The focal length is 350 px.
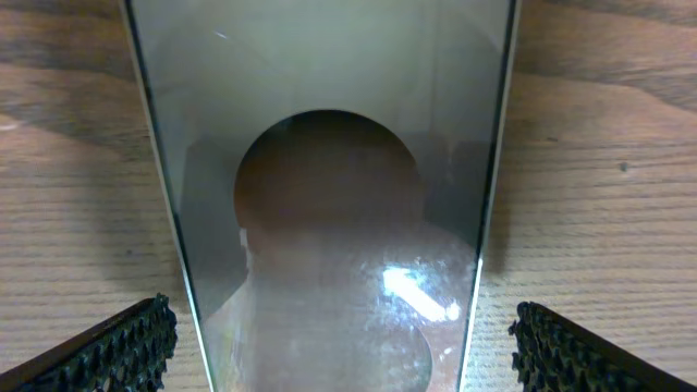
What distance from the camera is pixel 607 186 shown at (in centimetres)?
9.8

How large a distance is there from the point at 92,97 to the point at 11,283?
0.062 meters

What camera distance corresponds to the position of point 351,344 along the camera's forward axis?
0.104 meters

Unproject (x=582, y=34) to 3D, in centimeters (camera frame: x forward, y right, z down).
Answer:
(8.2, 5.4, -3.8)

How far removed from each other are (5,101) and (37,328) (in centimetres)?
6.8

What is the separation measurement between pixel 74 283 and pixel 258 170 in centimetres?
6.9

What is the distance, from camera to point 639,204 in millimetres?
100

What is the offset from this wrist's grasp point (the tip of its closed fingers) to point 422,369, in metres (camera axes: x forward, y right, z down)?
(0.014, 0.023, 0.020)

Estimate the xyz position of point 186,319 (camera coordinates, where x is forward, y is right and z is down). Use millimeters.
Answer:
(107, -50, 38)

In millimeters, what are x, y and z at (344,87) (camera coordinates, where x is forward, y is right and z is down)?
(75, -1, -23)

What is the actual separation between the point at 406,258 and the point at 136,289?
0.078m

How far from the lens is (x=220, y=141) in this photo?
0.256 feet

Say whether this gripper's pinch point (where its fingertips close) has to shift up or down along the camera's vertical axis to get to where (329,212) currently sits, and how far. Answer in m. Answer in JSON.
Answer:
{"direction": "up", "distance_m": 0.030}

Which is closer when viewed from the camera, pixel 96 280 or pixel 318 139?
pixel 318 139

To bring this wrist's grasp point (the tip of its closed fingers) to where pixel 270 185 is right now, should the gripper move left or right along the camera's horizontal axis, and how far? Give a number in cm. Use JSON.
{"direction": "left", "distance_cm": 1.8}

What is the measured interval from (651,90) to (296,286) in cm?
10.4

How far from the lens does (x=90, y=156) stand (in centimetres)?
8.7

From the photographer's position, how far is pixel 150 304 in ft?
0.286

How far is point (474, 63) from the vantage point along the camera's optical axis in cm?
7.5

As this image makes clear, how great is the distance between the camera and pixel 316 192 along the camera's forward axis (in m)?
0.084

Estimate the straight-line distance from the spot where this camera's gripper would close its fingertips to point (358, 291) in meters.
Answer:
0.008

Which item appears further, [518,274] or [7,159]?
[518,274]

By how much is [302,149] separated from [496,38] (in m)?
0.047

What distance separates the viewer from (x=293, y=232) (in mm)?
89
